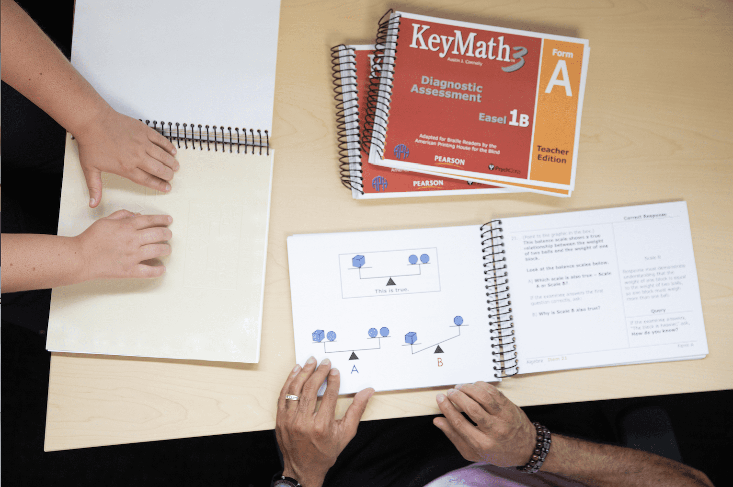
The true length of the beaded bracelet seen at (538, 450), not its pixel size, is 6.6 centimeters.
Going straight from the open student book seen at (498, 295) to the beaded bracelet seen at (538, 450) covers 22.0 centimeters.
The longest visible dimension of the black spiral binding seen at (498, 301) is 21.3 centimeters.
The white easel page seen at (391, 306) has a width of 27.1 centimeters.
